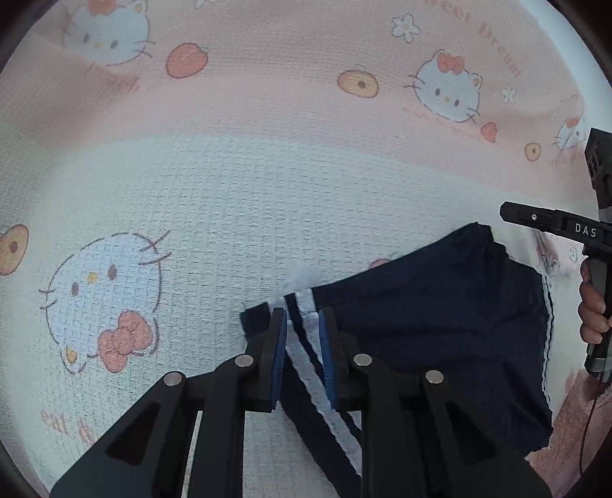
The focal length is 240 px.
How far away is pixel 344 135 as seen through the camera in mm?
252

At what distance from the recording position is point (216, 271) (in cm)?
16.2

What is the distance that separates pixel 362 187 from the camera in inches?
8.63

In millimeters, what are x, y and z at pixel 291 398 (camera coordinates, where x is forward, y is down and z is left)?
(132, 92, 9)

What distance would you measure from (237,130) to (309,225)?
0.141 m

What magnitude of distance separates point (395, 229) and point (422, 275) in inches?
1.93

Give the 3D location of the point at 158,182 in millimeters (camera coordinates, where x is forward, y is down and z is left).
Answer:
(185, -68, 138)

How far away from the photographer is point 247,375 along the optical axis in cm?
7.2

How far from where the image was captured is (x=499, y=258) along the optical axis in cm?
20.7

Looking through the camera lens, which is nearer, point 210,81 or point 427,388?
point 427,388

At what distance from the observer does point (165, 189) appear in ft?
0.600

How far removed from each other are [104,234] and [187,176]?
9.8cm

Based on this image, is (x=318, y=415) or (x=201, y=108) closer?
(x=318, y=415)

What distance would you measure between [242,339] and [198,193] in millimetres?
127

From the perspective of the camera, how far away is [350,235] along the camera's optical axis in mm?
194

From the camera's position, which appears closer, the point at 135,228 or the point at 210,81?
the point at 135,228

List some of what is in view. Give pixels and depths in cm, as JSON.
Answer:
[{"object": "blanket", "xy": [268, 172], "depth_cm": 20.7}, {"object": "shorts", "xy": [428, 318], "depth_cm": 16.6}]

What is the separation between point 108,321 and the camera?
0.129 metres
